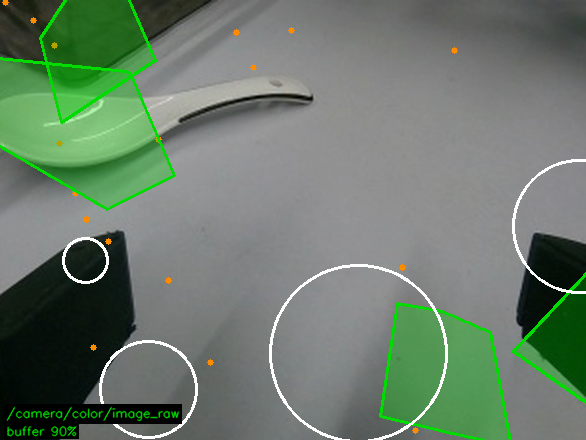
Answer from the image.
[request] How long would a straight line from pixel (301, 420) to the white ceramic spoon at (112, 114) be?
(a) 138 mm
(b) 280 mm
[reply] (a) 138 mm
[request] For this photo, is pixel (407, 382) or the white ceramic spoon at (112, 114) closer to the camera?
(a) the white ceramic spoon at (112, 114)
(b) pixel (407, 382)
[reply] (b) pixel (407, 382)
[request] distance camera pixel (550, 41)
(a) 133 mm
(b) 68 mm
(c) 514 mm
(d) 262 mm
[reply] (d) 262 mm
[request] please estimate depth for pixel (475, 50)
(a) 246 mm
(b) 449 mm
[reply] (a) 246 mm
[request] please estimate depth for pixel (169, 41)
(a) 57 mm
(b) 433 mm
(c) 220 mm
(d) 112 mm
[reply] (c) 220 mm
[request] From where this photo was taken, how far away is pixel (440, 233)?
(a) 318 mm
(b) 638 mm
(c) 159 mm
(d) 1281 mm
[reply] (c) 159 mm
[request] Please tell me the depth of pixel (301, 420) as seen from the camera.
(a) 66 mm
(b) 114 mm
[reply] (b) 114 mm
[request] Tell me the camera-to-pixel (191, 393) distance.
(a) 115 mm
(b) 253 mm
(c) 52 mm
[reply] (a) 115 mm
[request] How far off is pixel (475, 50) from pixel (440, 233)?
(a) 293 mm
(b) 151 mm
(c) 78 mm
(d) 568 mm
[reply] (b) 151 mm
